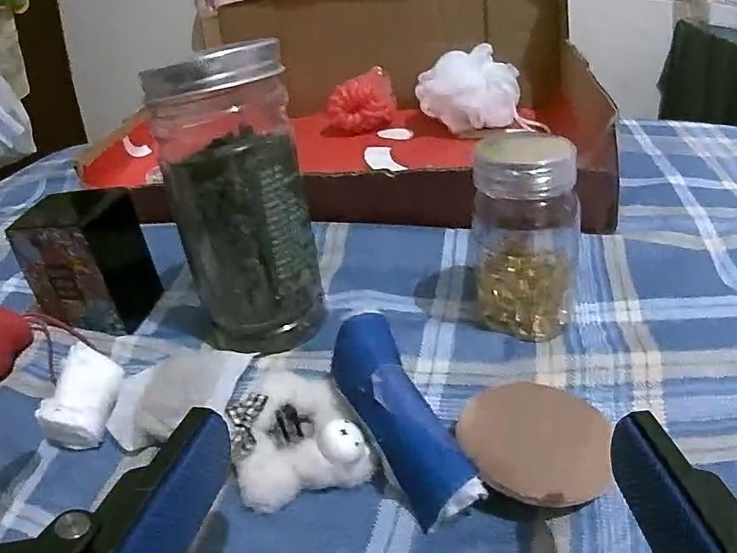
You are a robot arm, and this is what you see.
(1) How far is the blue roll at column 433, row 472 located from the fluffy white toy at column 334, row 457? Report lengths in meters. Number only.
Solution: 0.034
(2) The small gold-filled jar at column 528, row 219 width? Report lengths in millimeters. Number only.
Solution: 43
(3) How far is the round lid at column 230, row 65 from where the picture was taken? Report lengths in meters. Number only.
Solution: 0.163
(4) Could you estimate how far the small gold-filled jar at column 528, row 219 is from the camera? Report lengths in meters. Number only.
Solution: 0.191
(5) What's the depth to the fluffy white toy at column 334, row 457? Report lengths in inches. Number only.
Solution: 6.2
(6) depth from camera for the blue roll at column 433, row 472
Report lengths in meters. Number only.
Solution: 0.145
